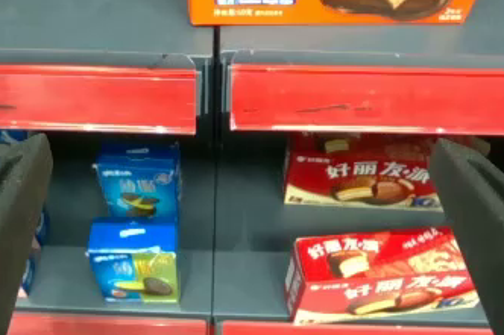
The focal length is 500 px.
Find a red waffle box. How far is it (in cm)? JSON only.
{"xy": [365, 275], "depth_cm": 53.6}
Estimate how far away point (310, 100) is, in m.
0.301
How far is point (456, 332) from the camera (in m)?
0.614
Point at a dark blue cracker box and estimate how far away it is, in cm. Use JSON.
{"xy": [138, 169], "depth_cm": 58.4}
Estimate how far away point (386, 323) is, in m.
0.618
